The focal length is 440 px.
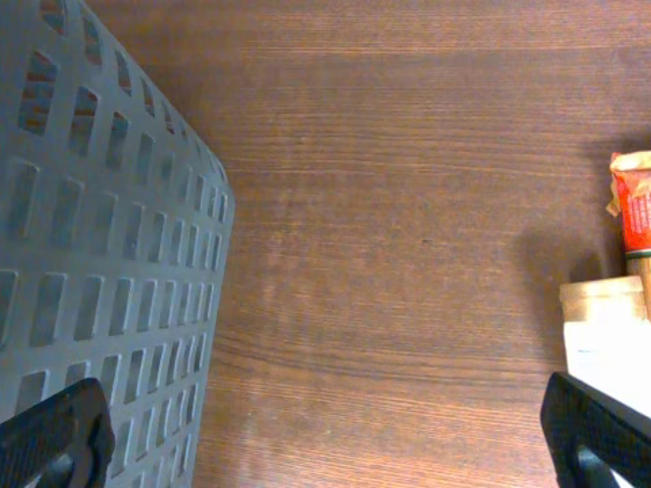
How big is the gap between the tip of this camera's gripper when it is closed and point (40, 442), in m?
0.05

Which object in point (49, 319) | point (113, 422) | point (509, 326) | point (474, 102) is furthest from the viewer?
point (474, 102)

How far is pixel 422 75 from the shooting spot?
369 mm

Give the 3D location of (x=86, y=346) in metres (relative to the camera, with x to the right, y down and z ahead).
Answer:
(-0.104, 0.044, 0.190)

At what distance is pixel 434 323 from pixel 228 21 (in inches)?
13.12

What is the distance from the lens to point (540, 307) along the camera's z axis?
12.83 inches

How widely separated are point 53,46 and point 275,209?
23.6cm

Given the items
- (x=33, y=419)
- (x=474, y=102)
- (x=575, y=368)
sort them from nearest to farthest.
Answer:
1. (x=33, y=419)
2. (x=575, y=368)
3. (x=474, y=102)

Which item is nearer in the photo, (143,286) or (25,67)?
(25,67)

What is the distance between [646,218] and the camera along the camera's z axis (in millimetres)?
296

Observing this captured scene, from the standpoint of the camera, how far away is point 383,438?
0.34 meters

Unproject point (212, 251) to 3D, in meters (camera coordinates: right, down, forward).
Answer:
(-0.088, 0.006, 0.344)

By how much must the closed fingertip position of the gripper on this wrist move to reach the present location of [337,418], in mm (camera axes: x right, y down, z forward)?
(9, 103, 250)

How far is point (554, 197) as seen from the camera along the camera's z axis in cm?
33.5

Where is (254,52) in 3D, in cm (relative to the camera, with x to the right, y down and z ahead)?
(-6.6, -17.7, 40.6)

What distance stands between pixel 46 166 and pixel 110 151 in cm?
4.2

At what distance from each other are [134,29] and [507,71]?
0.35 metres

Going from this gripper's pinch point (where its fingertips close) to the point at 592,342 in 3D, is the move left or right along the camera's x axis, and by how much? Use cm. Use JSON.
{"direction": "right", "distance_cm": 17.6}

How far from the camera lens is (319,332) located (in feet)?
1.17

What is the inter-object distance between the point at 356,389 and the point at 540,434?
0.14m

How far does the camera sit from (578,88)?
1.122 feet

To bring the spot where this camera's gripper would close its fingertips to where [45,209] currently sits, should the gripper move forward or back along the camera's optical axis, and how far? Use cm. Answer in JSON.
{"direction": "forward", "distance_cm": 6.2}

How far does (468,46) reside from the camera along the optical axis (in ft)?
1.20

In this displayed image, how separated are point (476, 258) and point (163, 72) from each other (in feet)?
1.10

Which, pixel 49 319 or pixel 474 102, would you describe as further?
pixel 474 102

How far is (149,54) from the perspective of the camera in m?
0.43

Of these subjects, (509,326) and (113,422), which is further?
(509,326)
